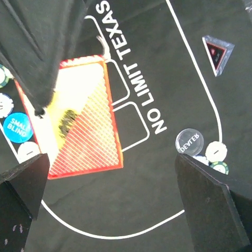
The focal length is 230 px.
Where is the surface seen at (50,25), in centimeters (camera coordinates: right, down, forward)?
(-4.7, -6.3, 14.0)

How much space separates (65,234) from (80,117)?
0.31 meters

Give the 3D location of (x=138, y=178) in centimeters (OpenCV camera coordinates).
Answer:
(2.2, 9.3, 40.2)

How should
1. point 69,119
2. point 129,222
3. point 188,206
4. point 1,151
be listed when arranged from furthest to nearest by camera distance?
1. point 129,222
2. point 1,151
3. point 69,119
4. point 188,206

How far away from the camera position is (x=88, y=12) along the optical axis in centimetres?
37.3

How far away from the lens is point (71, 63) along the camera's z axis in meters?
0.16

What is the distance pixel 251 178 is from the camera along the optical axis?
43.0 cm

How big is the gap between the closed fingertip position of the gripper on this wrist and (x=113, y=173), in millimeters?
254

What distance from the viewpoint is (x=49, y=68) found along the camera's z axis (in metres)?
0.15

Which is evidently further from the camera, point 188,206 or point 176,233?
point 176,233

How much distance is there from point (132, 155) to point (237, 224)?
32.2 centimetres

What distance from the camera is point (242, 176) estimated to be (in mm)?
427

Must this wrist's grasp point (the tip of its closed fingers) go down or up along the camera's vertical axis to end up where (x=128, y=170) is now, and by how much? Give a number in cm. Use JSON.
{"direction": "down", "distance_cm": 5.8}

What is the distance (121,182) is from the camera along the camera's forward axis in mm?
398

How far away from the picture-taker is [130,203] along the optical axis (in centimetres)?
40.3

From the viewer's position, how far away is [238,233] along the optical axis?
7.5 cm

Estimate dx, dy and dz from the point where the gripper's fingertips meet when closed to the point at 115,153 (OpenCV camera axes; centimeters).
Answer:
(0.1, 0.2, 3.1)

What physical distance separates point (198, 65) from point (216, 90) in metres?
0.05

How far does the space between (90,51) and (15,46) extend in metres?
0.24

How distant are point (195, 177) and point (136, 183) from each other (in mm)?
299

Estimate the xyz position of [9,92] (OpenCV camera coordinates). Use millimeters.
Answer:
(-192, -55, 363)

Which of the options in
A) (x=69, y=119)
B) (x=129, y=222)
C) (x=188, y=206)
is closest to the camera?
(x=188, y=206)

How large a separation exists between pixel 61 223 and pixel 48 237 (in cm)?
3.6

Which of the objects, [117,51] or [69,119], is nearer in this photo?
[69,119]

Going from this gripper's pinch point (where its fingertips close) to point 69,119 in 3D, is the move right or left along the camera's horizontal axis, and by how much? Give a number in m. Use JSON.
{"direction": "left", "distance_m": 0.033}

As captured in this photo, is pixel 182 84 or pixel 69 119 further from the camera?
pixel 182 84

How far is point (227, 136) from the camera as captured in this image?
418 millimetres
